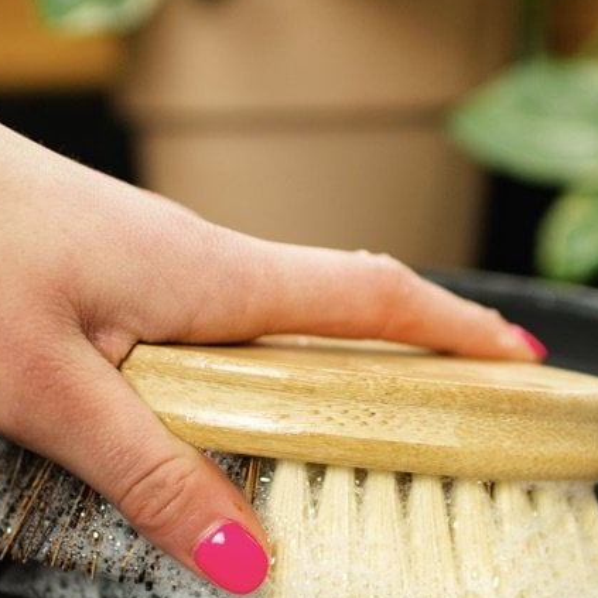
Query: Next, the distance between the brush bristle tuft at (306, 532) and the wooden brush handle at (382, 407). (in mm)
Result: 29 mm.
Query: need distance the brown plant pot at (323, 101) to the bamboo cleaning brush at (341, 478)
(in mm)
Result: 352 mm.
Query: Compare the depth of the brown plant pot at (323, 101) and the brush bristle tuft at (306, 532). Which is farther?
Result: The brown plant pot.
